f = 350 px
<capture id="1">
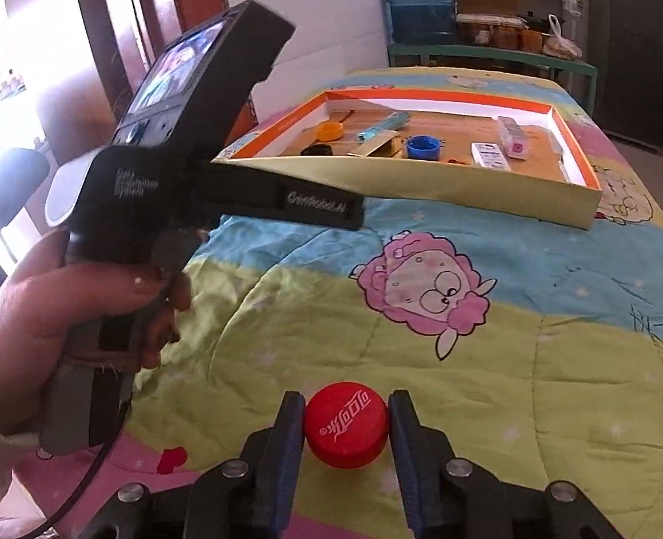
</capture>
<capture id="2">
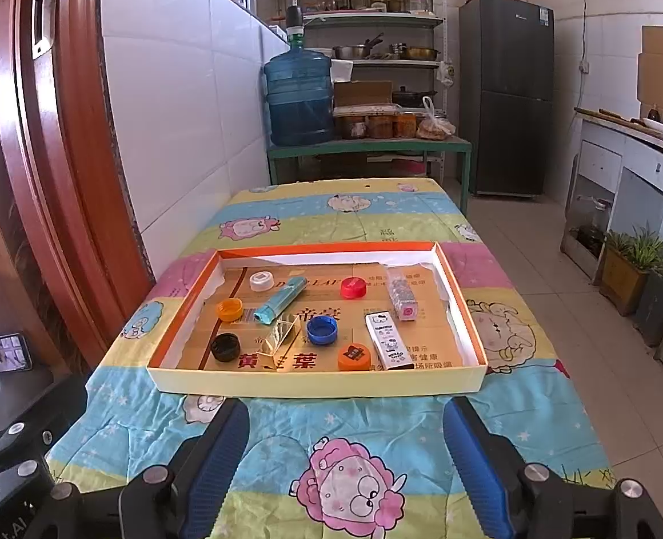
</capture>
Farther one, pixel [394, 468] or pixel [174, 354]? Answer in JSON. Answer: {"result": "pixel [174, 354]"}
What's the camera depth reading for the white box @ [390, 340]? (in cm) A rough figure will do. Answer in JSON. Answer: {"result_cm": 32}
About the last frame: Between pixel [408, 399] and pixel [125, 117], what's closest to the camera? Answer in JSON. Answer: {"result": "pixel [408, 399]"}
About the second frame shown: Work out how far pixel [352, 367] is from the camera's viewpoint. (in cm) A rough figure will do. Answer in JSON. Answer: {"result_cm": 30}
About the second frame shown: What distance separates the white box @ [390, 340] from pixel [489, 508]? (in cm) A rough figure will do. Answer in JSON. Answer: {"result_cm": 26}
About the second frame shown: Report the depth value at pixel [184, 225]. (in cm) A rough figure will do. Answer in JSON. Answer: {"result_cm": 61}
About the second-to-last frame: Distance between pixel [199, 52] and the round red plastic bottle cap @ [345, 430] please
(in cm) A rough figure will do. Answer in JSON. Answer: {"result_cm": 15}
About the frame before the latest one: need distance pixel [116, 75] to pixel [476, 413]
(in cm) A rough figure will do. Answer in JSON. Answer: {"result_cm": 63}
